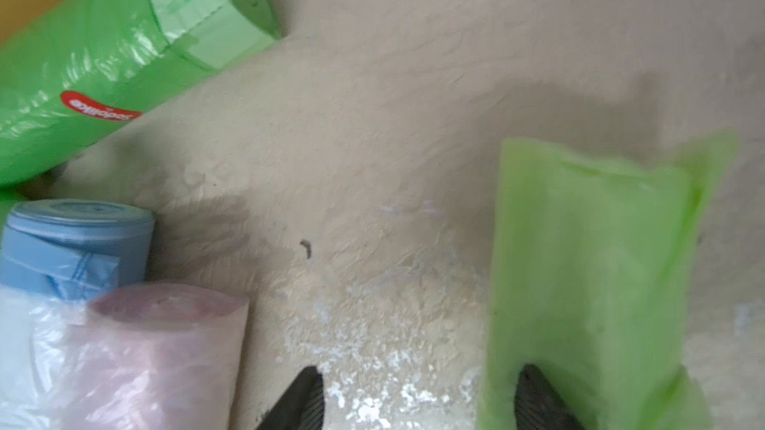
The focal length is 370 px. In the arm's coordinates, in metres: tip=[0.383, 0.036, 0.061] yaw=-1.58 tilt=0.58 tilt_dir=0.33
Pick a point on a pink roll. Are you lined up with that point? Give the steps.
Pink roll: pixel (157, 346)
Spot straight below the gripper: (447, 340)
Offset right in the image ≈ -0.088 m
Offset up in the image ≈ 0.004 m
Image right, in the arm's axes = (cos(yaw), sin(yaw)) = (cos(-1.58), sin(-1.58)) = (-0.009, -1.000)
Image up, in the arm's axes = (-sin(yaw), cos(yaw)) = (1.000, -0.009)
Move = offset right × image right + offset up × image up = -0.088 × (-0.009, -1.000) + 0.004 × (1.000, -0.009) = (0.005, 0.088) m
Target = tip + move = (0.383, 0.036) + (0.005, 0.088) = (0.388, 0.124) m
Distance to move = √(0.005² + 0.088²) = 0.088 m
Lined up (within 0.02 m)? 0.088 ≥ 0.02, so no
